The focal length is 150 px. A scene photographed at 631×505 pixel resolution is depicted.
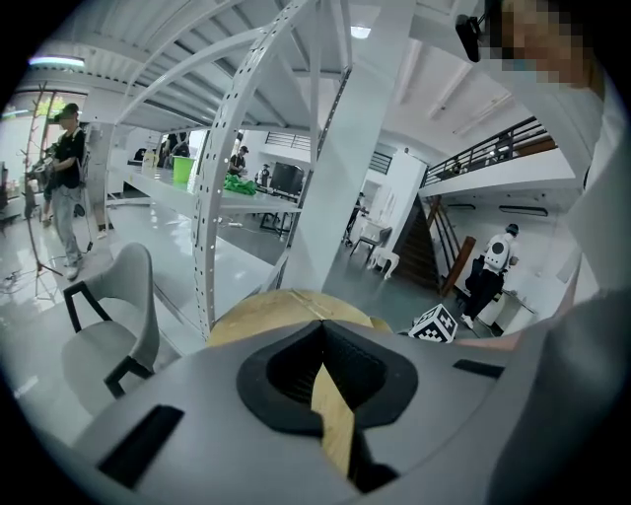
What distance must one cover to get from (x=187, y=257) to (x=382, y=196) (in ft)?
14.520

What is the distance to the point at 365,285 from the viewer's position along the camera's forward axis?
2.014m

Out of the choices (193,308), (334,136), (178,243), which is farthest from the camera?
(178,243)

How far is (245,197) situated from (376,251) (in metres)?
2.520

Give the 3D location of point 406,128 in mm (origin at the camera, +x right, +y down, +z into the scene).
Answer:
(3348, -4578, 4139)

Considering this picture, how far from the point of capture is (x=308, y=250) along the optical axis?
71.1 centimetres

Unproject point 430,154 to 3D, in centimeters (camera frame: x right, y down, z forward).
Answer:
(421.2, -359.1, 417.1)

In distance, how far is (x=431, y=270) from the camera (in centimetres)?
283.8

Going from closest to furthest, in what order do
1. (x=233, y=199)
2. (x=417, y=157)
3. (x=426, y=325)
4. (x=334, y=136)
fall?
1. (x=426, y=325)
2. (x=233, y=199)
3. (x=334, y=136)
4. (x=417, y=157)

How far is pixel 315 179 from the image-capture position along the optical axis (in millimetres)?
621

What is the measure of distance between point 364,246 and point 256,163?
16.738 ft

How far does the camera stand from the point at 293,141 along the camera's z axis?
4.909 metres

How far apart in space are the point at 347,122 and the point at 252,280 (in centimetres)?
87.5

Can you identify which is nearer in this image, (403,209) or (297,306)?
(297,306)

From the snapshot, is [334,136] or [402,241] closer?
[334,136]

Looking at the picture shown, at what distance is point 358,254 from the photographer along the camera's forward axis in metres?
3.156

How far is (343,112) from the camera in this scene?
512 millimetres

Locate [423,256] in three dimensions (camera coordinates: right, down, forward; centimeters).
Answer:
(244.4, 15.4, 300.6)

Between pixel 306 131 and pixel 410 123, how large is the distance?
6.375 meters

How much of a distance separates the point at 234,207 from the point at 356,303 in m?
1.576

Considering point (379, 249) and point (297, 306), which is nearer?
point (297, 306)

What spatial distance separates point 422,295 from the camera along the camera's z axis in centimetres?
222.8

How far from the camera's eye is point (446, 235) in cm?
295.2
